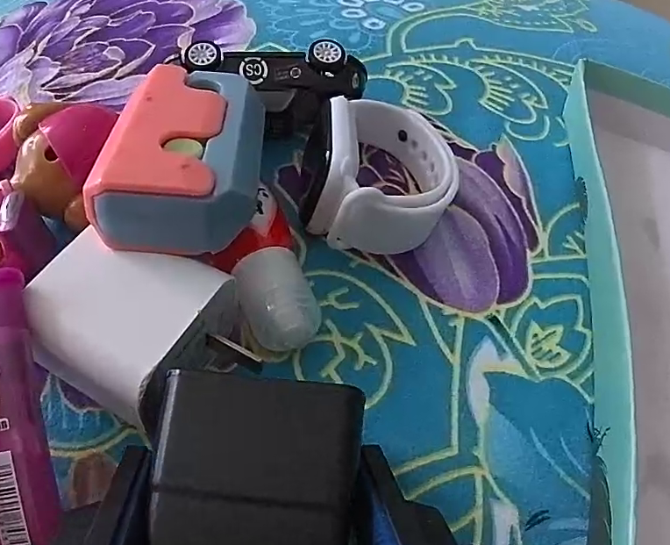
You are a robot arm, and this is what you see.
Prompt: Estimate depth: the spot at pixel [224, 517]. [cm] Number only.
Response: 8.9

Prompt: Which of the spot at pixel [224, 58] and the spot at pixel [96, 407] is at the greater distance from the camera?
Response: spot at pixel [224, 58]

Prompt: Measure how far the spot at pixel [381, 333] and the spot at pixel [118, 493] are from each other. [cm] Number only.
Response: 8.3

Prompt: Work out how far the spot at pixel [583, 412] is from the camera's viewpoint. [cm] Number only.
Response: 13.5

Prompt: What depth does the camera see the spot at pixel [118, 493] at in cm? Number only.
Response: 8.8

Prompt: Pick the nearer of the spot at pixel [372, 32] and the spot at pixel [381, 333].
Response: spot at pixel [381, 333]

